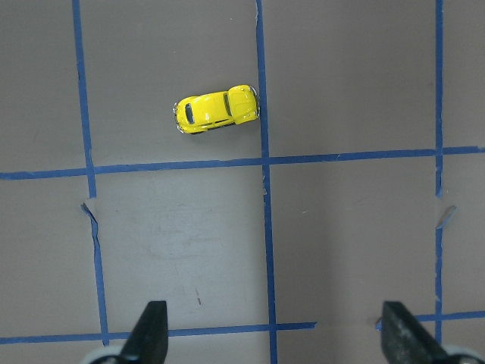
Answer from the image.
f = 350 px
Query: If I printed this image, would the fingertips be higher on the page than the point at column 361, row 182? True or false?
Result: False.
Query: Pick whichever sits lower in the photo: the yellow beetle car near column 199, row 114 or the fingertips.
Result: The fingertips.
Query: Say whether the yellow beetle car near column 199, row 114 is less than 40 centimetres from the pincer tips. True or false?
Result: True.
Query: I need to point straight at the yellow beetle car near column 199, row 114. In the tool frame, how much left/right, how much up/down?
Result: Left: 7.0 centimetres and up: 11.5 centimetres.
